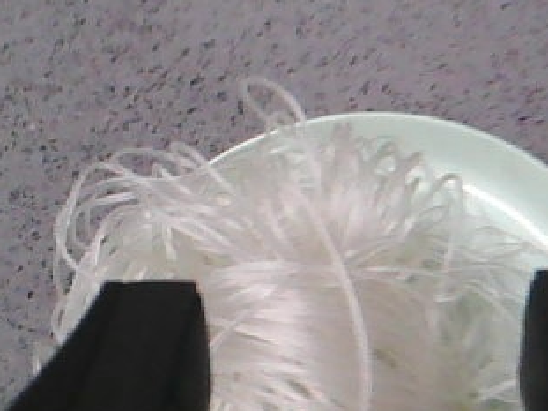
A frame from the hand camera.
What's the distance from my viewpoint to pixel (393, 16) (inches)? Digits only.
13.6
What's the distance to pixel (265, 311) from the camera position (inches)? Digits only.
8.9
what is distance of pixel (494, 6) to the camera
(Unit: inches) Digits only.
13.4
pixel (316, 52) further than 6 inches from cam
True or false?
true
